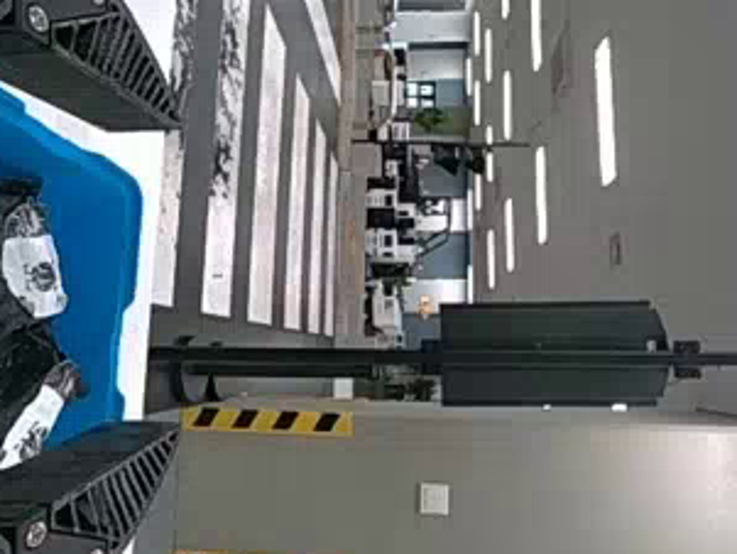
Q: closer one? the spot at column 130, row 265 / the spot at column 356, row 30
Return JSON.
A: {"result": "spot at column 130, row 265"}
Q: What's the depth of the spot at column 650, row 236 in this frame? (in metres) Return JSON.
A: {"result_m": 3.7}
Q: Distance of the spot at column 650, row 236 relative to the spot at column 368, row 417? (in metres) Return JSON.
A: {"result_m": 2.6}
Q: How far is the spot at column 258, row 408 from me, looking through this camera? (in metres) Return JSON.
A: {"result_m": 2.5}
